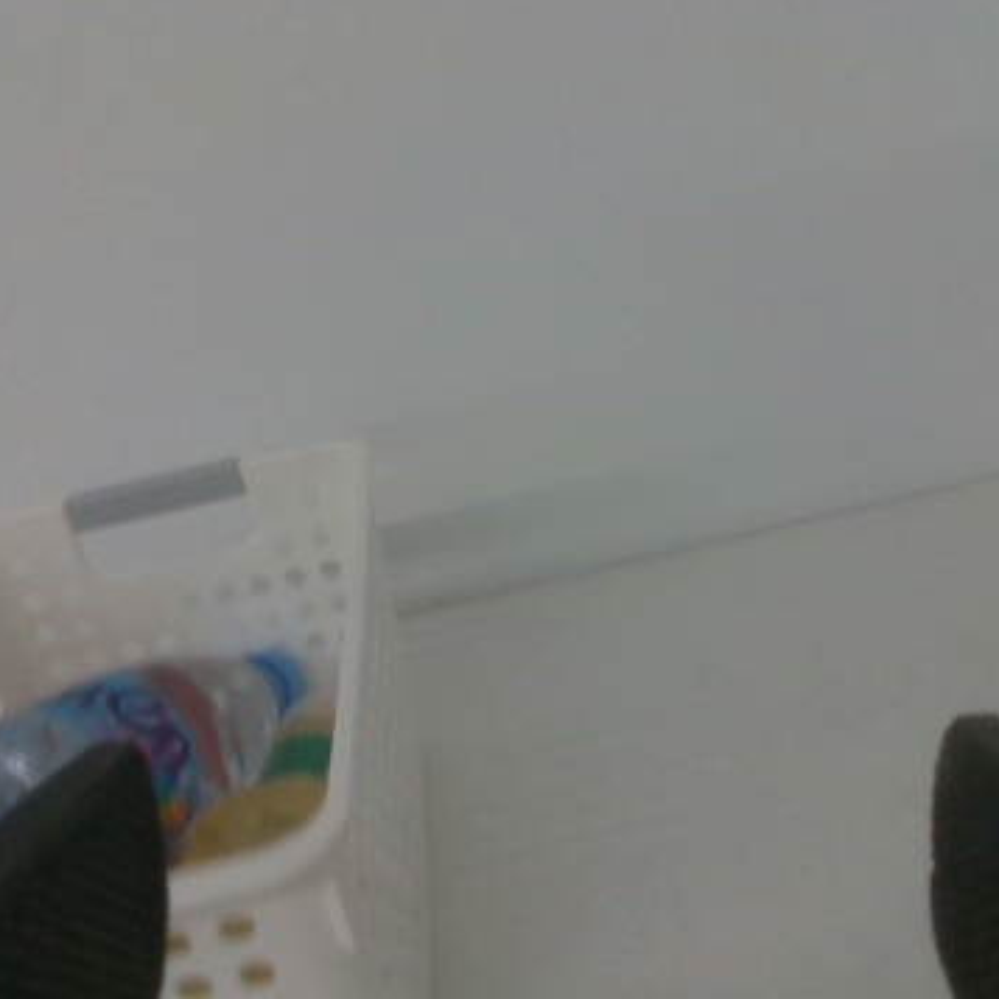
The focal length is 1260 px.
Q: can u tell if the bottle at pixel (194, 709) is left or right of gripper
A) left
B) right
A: A
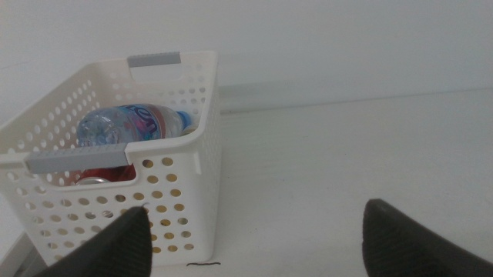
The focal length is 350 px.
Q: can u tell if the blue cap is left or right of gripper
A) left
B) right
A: A
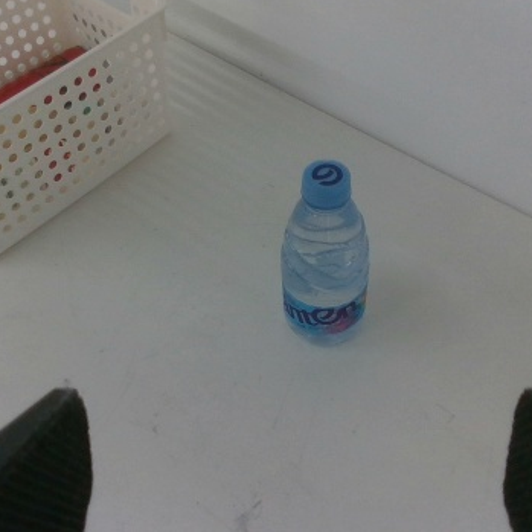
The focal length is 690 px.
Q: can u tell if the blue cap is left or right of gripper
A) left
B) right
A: B
